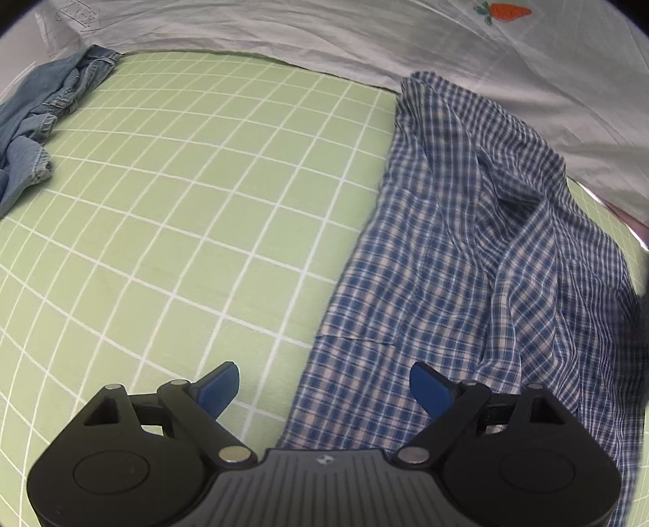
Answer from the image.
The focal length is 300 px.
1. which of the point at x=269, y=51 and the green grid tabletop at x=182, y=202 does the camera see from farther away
the point at x=269, y=51
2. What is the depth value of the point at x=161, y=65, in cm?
~30.1 centimetres
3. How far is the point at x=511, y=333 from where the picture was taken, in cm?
~16.1 centimetres
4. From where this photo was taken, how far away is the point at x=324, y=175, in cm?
~23.9 centimetres
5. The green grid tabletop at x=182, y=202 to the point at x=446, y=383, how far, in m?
~0.219 metres
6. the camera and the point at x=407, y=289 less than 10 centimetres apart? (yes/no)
no
